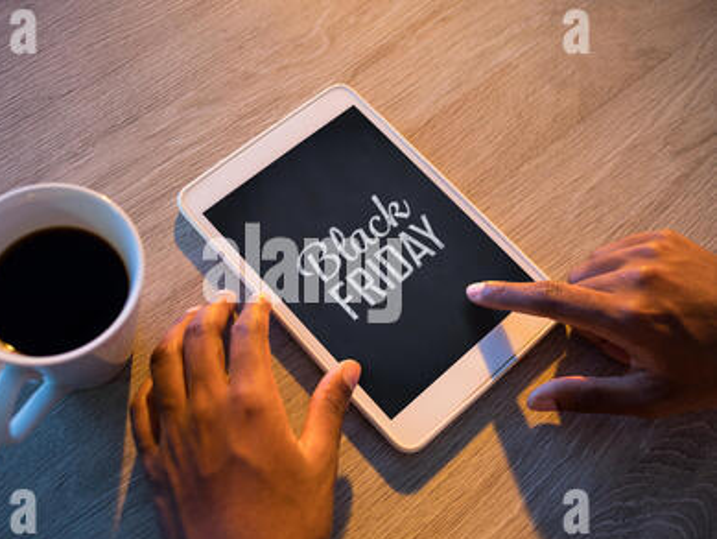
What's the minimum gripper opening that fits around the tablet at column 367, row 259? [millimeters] About 119 millimetres.
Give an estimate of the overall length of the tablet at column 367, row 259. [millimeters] About 187 millimetres.
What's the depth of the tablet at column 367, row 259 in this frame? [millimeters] About 416 millimetres.
